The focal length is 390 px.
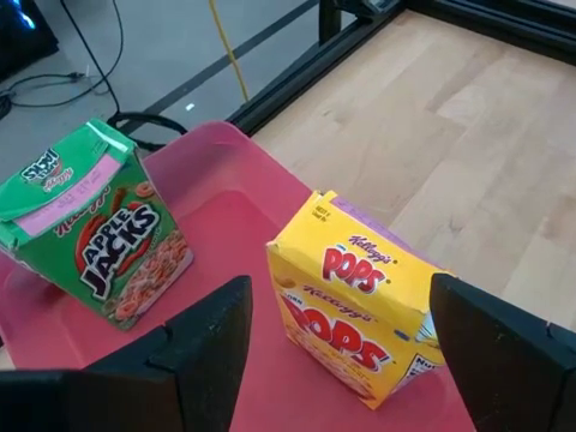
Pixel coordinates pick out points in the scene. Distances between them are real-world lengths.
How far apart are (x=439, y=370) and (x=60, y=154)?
0.25 metres

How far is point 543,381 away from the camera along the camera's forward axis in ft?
0.20

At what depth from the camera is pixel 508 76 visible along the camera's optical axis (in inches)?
15.73

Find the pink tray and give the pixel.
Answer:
(227, 228)

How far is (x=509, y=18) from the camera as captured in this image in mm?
431

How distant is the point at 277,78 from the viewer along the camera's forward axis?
15.54 inches

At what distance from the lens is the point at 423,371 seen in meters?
0.16

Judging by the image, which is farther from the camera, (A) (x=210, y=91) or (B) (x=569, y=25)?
(A) (x=210, y=91)

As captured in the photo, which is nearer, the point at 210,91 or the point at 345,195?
the point at 345,195

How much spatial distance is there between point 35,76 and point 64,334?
2.14 metres

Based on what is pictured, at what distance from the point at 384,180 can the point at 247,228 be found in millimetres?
124

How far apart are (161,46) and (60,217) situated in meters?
2.10

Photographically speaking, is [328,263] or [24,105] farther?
[24,105]

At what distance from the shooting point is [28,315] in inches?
9.76

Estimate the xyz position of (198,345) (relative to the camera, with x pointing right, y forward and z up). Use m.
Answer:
(-0.015, 0.067, -0.022)

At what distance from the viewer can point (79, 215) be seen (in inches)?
7.78

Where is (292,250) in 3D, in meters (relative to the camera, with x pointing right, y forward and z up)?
(0.002, 0.159, -0.014)

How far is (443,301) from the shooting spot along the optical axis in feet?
0.31
